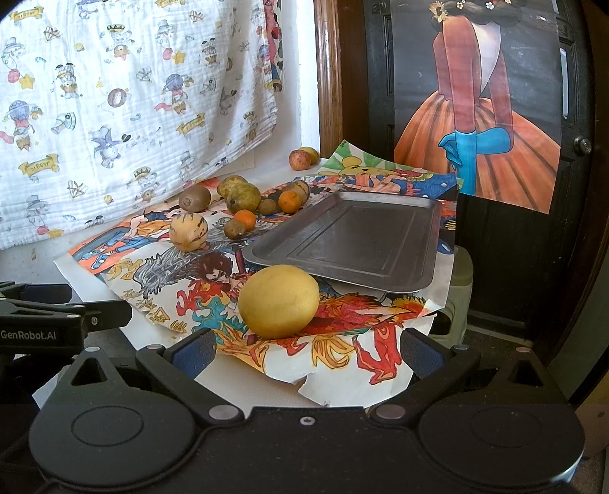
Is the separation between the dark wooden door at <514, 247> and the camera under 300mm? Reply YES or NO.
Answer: NO
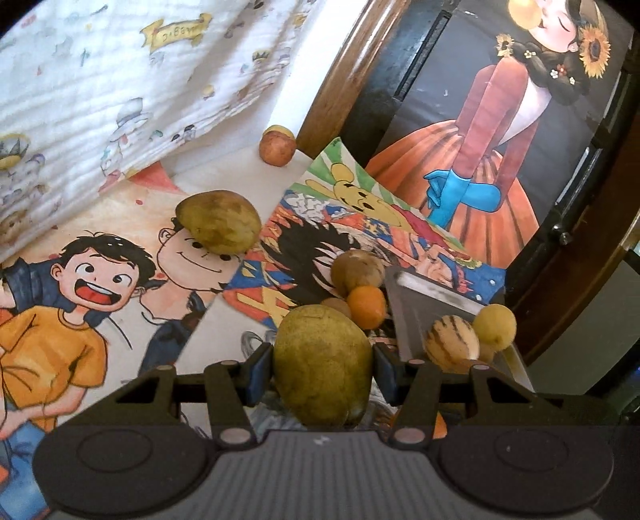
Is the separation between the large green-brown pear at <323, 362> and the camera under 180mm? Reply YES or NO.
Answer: YES
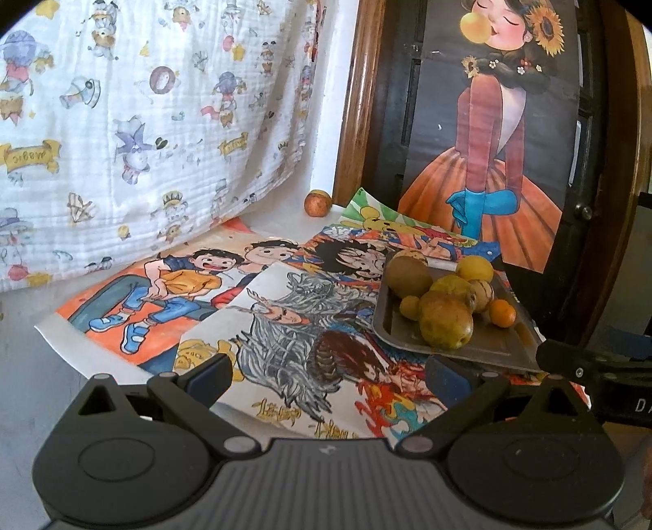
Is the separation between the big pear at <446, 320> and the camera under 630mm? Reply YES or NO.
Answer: YES
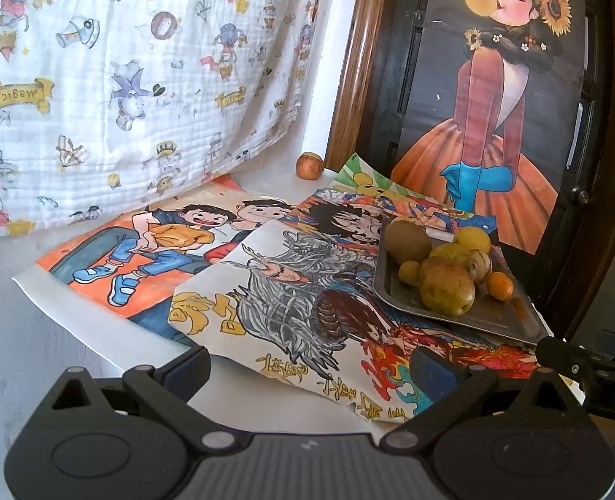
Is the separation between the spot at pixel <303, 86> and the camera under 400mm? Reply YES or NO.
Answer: NO
